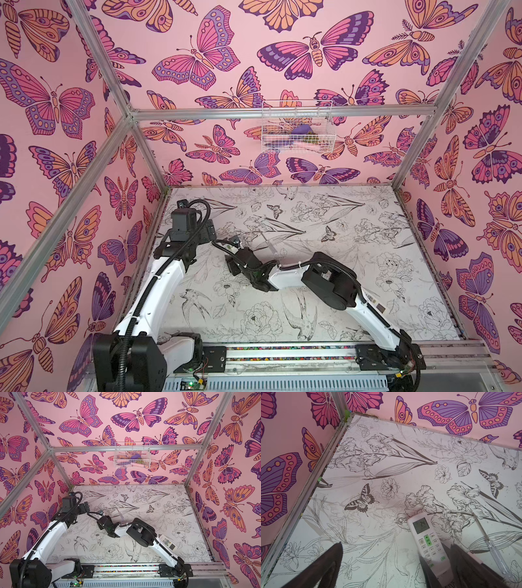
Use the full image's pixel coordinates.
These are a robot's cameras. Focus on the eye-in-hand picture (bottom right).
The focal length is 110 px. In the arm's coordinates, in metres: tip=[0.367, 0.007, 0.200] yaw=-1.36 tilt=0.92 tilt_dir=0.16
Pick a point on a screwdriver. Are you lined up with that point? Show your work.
Screwdriver: pixel (492, 545)
Spot straight below the gripper: (389, 547)
Error right in the picture ≈ 0.252 m
Error up in the picture ≈ 0.000 m
Picture right, in the arm's axes = (cos(yaw), sin(yaw)) = (cos(-1.36), sin(-1.36)) = (0.209, -0.978)
Picture up, in the arm's axes = (-sin(yaw), cos(yaw)) = (0.978, 0.209)
Move = error right * picture right + error up * picture up = 0.252 * (0.209, -0.978) + 0.000 * (0.978, 0.209) = (0.053, -0.246) m
Target = tip + move = (0.367, 0.007) + (0.053, -0.246) = (0.420, -0.239) m
Distance to move = sqrt(0.053^2 + (-0.246)^2) = 0.252 m
Lined up (within 0.02 m)? 0.252 >= 0.02, so no
